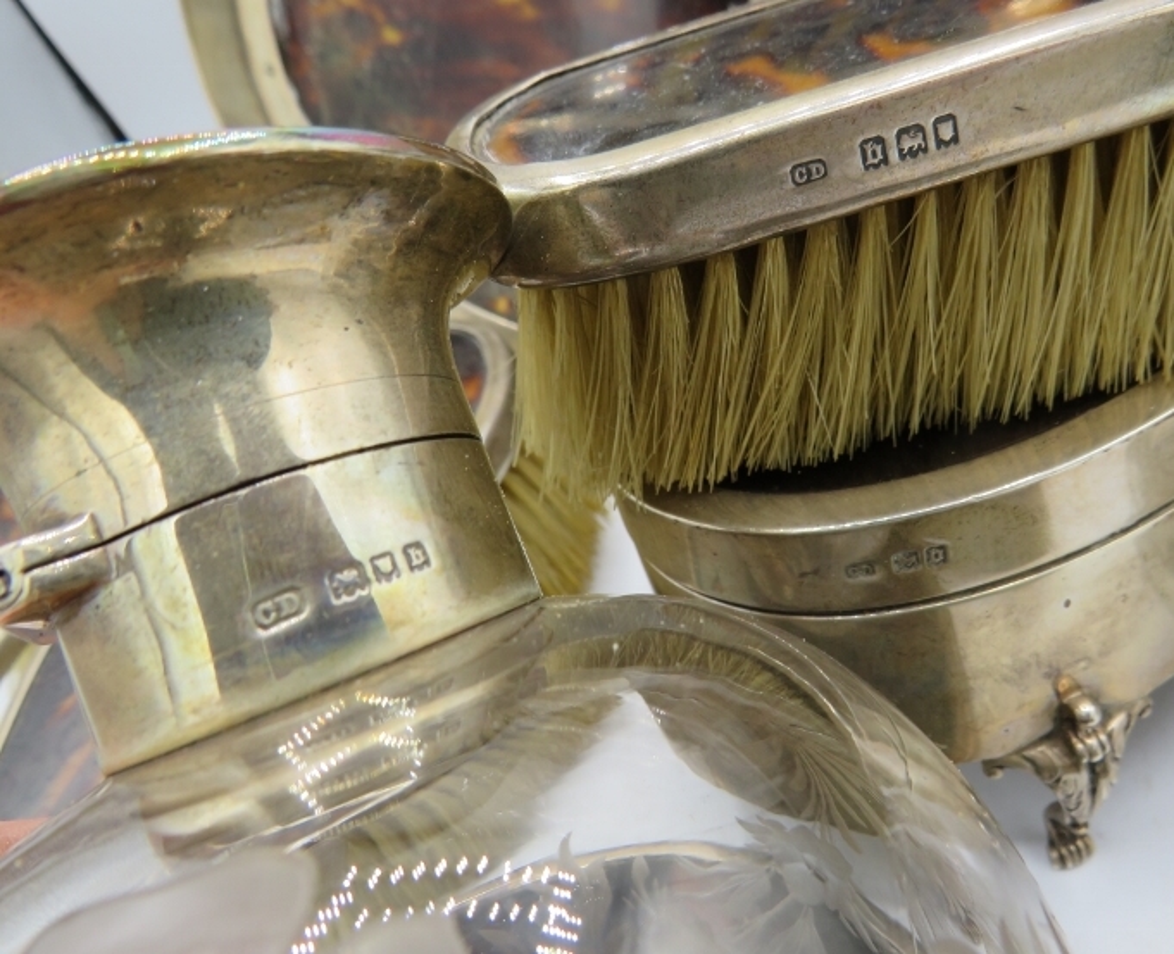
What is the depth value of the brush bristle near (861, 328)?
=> I'd estimate 6.3 inches.
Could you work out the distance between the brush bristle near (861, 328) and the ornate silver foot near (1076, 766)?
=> approx 2.1 inches
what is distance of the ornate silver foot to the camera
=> Close to 6.4 inches.
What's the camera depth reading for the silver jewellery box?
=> 6.0 inches or so.
